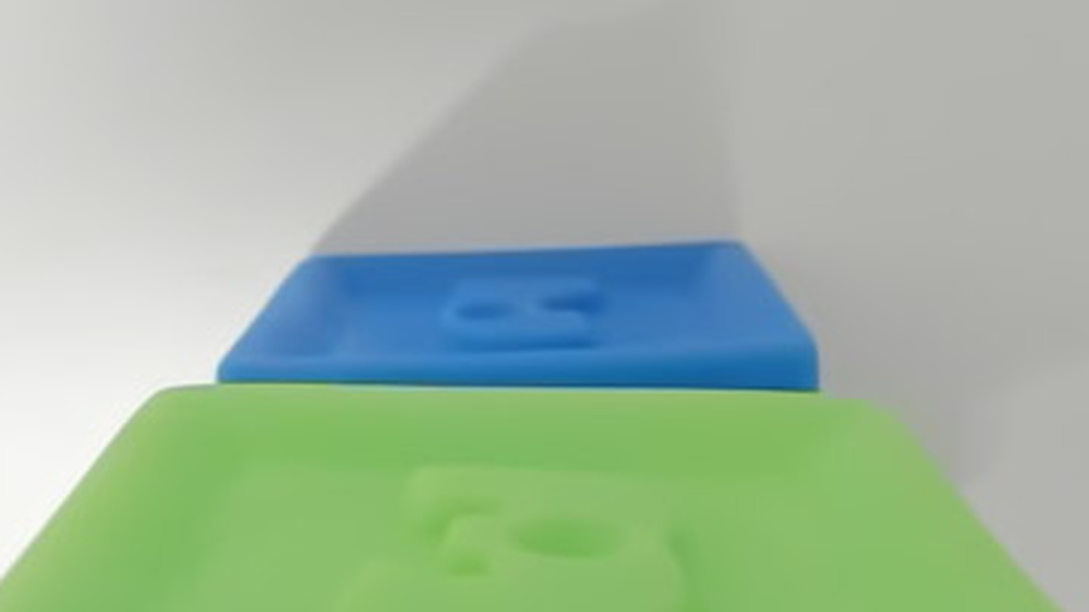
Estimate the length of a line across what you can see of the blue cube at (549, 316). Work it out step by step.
Real size ≈ 5.4 cm
Endpoints: (259, 316), (796, 316)
Apparent size = 796 − 259 = 537 px
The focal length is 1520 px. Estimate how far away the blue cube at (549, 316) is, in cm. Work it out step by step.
Distance = focal length × real size ÷ apparent size = 1520 × 5.4 ÷ 537 = 15.3 cm
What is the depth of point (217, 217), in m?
0.182
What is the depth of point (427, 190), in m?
0.181
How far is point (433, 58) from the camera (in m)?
0.177
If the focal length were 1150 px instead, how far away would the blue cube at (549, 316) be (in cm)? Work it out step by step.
Distance = focal length × real size ÷ apparent size = 1150 × 5.4 ÷ 537 = 11.6 cm
